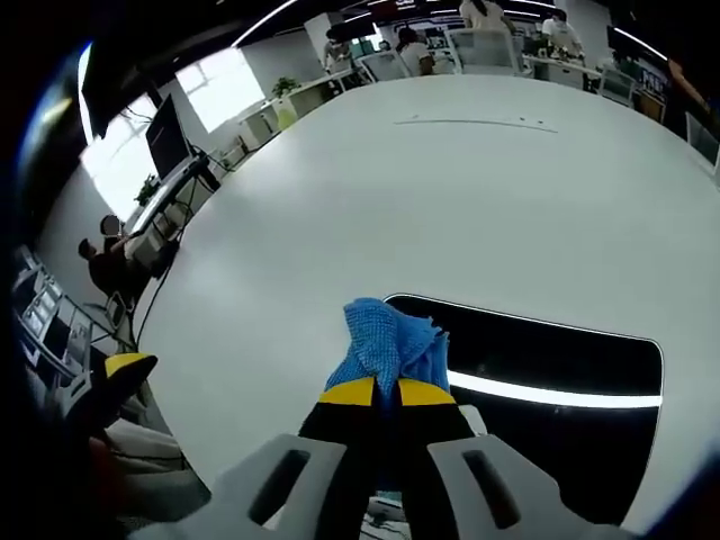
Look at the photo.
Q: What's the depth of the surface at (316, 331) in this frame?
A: About 17.4 cm.
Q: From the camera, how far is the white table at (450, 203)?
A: About 21.2 cm.
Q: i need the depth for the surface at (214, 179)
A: About 67.4 cm.
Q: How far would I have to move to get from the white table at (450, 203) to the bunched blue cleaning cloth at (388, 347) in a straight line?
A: About 16.1 cm.
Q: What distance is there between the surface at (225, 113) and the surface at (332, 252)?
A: About 496.3 cm.
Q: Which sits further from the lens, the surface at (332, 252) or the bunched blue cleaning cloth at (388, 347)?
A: The surface at (332, 252).
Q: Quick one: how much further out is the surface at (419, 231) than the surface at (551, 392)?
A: About 10.8 cm.
